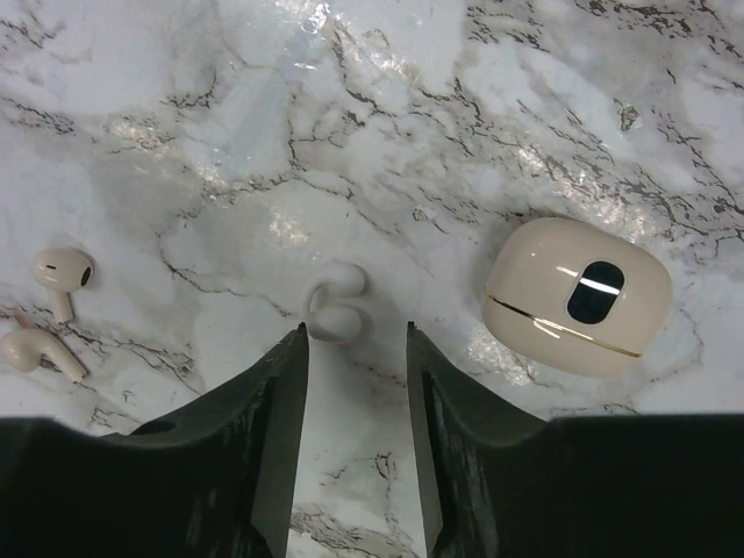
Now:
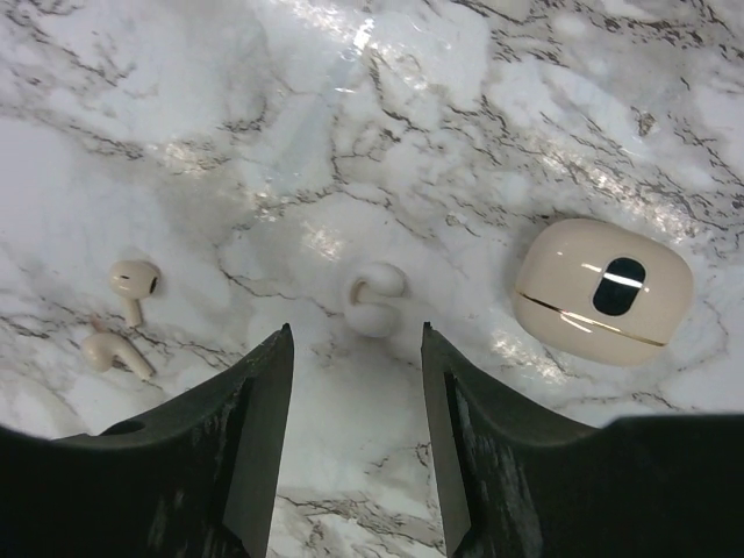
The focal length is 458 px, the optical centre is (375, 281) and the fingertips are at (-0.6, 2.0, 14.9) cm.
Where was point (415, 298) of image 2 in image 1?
[377, 299]
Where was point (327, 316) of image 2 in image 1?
[281, 316]
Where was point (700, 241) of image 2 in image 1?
[679, 245]
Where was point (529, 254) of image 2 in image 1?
[501, 254]
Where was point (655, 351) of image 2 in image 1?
[629, 362]
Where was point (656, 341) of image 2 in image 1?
[631, 351]
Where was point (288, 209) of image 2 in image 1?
[240, 197]
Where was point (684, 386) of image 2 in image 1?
[656, 398]
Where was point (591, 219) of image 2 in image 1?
[567, 218]
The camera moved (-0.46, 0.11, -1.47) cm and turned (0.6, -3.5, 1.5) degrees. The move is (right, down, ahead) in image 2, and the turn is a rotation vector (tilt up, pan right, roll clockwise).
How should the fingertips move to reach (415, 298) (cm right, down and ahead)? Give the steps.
Match in image 1: (377, 299)
Lens distortion: small
Without the rotation = (377, 299) rotated by (-0.6, 3.5, -1.5) degrees = (406, 303)
Disparity in x = 406 − 415 = -9 px, too small to triangulate
Estimated depth ≈ 17.8 cm
Right of the camera = (x − centre x) × depth ÷ focal length = (415 − 375) × 17.8 ÷ 458 = 1.6 cm
Down from the camera = (y − centre y) × depth ÷ focal length = (298 − 281) × 17.8 ÷ 458 = 0.7 cm
Offset = (right, down, depth) − fingertips = (1.6, 0.7, 17.8) − (-0.6, 2.0, 14.9) = (2.2, -1.3, 2.9) cm
Is that point where the fingertips would close? no
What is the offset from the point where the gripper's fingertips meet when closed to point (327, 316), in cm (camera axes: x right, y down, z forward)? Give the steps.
Match in image 1: (281, 316)
Lens distortion: small
Without the rotation = (281, 316) rotated by (-0.6, 3.5, -1.5) degrees = (311, 322)
Disparity in x = 311 − 327 = -16 px
Pixels from centre = 311 − 375 = -64 px
Depth = (focal length × move right − pixels from centre × move ahead) ÷ disparity = (458 × (-0.46) − (-64) × (-1.47)) ÷ (-16) = (-210.68 − 94.08) ÷ (-16) = -304.76 ÷ (-16) = 19.0 cm
Right of the camera = (x − centre x) × depth ÷ focal length = (327 − 375) × 19.0 ÷ 458 = -2.0 cm
Down from the camera = (y − centre y) × depth ÷ focal length = (316 − 281) × 19.0 ÷ 458 = 1.5 cm
Offset = (right, down, depth) − fingertips = (-2.0, 1.5, 19.0) − (-0.6, 2.0, 14.9) = (-1.4, -0.5, 4.1) cm
Is that point where the fingertips would close? no
